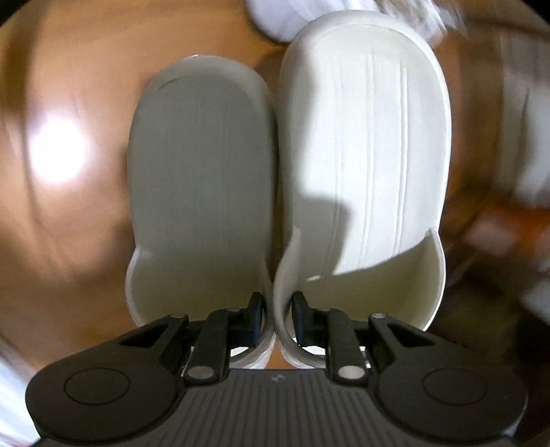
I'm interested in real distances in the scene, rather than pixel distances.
The distance of the spot at (138, 143) from the spot at (219, 195) is about fifty-six millimetres.
The spot at (337, 166) has a depth from the camera of one hundred twenty-three millimetres.
The distance from the camera to the spot at (314, 154) is one hundred twenty millimetres.
